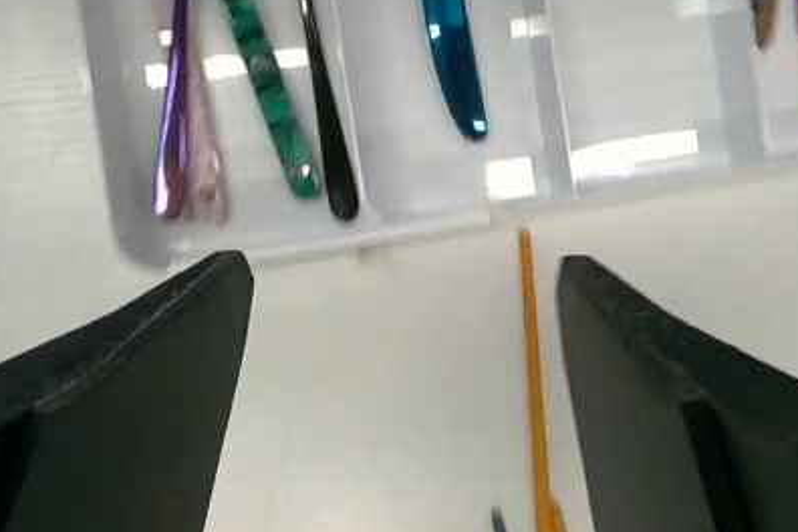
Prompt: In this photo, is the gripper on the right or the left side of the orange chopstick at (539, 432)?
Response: Left

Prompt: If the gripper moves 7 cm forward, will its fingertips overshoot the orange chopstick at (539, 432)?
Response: Yes

